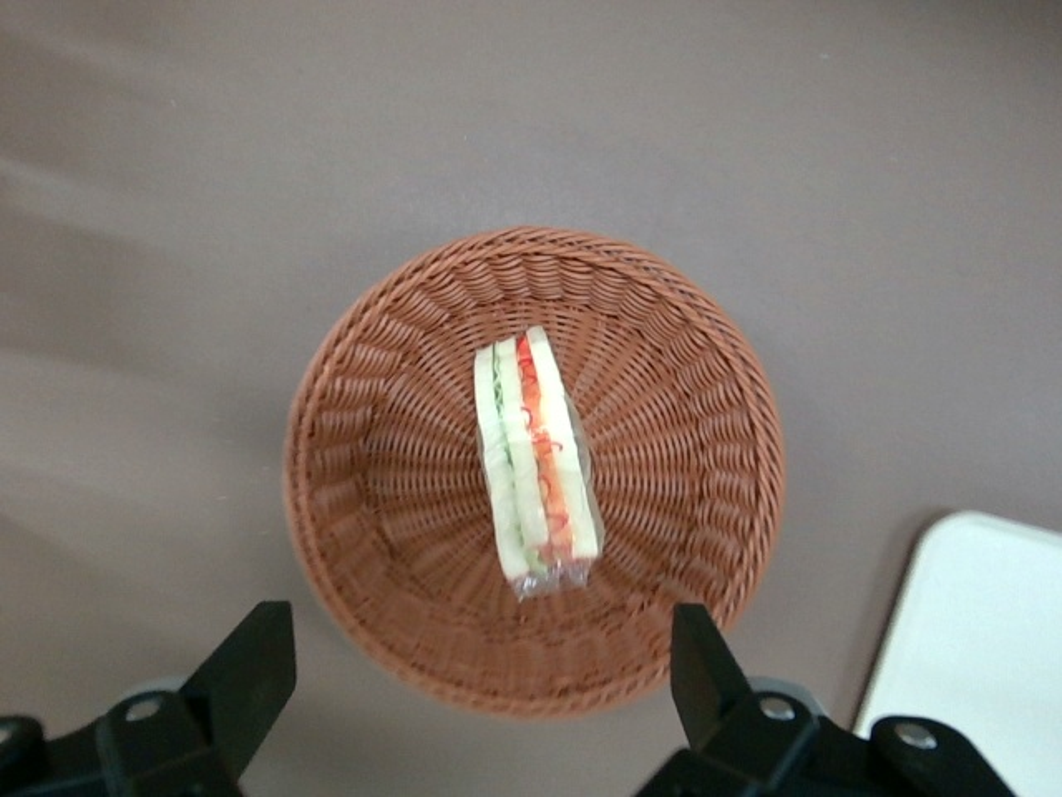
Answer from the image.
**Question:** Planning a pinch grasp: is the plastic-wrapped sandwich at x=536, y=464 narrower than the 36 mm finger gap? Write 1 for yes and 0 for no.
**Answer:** 0

